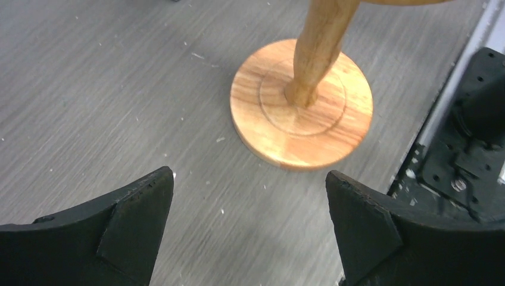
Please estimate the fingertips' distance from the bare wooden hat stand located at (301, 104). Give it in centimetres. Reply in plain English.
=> Distance from the fingertips to the bare wooden hat stand located at (301, 104): 14.3cm.
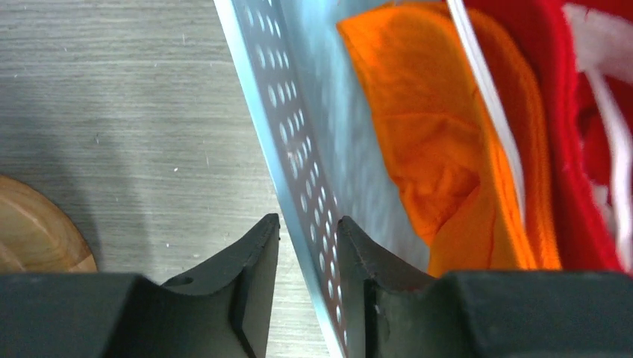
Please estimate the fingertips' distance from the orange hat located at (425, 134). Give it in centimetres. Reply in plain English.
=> Distance from the fingertips to the orange hat located at (425, 134): 7.3cm.
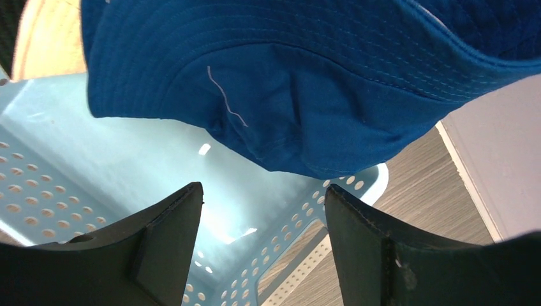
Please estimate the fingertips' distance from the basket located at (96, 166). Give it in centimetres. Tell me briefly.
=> Distance from the fingertips to the basket located at (96, 166): 20.0cm.
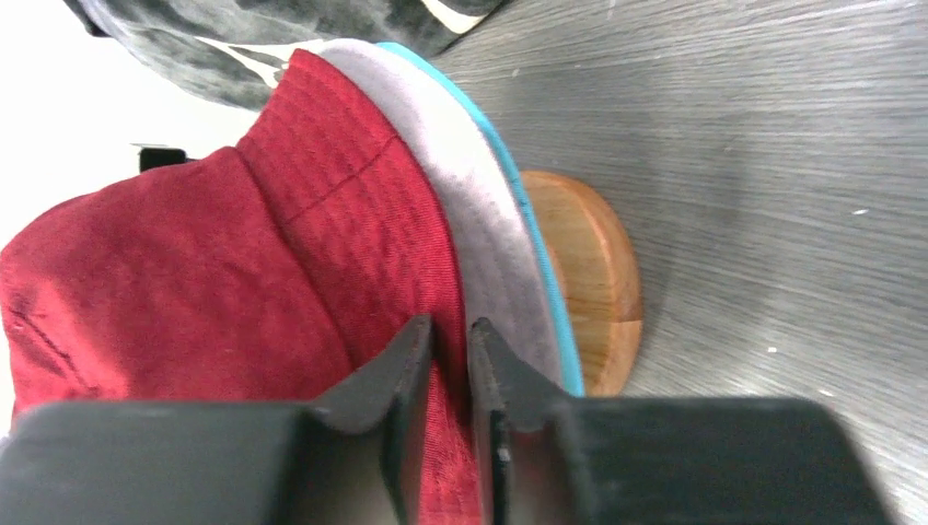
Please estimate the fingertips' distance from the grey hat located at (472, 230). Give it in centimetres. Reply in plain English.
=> Distance from the fingertips to the grey hat located at (472, 230): 3.1cm.
